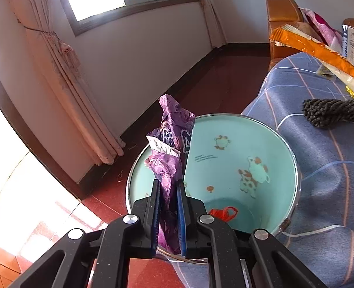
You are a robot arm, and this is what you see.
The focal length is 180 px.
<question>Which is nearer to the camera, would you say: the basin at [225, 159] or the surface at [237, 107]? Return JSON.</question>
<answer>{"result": "basin at [225, 159]"}</answer>
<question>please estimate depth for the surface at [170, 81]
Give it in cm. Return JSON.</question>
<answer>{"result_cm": 162.3}</answer>
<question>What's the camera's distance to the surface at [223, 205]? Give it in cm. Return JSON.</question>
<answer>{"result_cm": 39.1}</answer>
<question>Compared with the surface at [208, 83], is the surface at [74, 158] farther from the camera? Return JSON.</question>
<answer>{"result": false}</answer>
